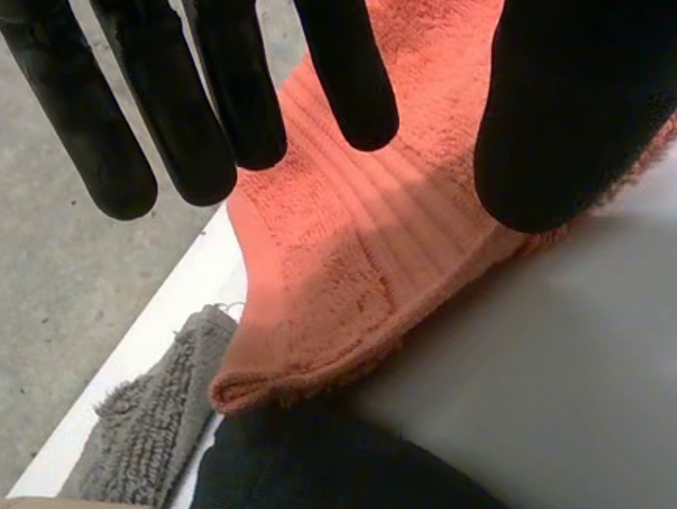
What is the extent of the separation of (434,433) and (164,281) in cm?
37.8

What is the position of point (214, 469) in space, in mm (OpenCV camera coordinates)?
(-28, 49, 140)

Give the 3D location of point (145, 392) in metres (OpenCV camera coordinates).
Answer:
(-0.058, 0.042, 0.183)

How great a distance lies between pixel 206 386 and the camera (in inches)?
7.08

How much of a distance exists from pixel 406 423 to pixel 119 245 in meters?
0.37

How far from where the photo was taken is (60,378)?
1.340 ft

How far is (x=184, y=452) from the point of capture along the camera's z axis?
167 millimetres

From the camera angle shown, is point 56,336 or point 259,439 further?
point 56,336

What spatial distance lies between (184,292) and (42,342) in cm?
12.0

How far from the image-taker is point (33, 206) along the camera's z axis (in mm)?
415

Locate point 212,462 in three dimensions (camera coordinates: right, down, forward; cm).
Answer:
(-2.9, 4.9, 14.4)

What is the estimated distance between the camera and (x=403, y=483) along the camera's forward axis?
3.80 inches

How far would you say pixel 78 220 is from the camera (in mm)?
430

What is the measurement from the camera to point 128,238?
44.8 cm

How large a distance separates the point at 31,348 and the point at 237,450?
32.3 centimetres

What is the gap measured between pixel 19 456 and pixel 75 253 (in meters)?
0.14

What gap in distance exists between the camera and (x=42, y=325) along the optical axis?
1.338 feet

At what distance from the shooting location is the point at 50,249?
0.42m
